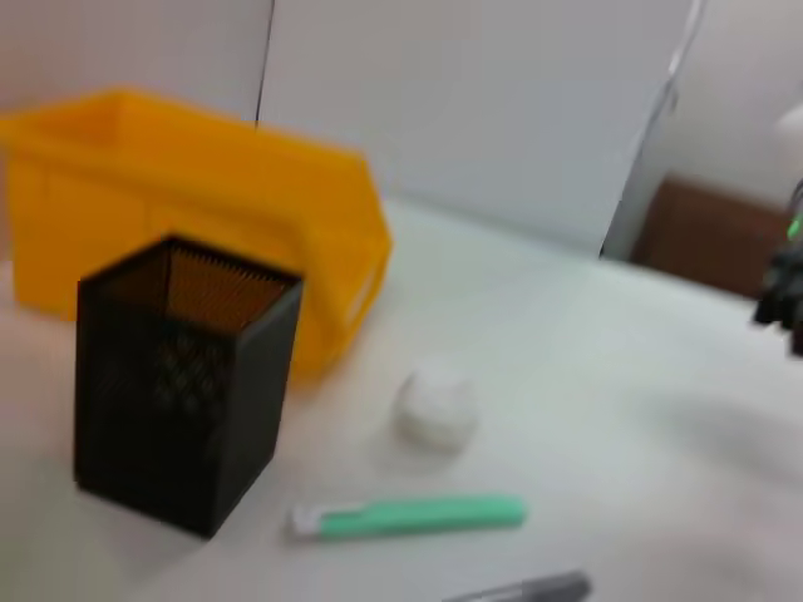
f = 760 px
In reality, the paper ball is 4.8 cm wide.
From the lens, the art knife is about 37.4 cm away.
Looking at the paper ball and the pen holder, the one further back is the paper ball.
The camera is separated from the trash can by 41.7 cm.
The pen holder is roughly 9.6 cm across.
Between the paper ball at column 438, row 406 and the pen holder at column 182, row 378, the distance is 17.1 cm.
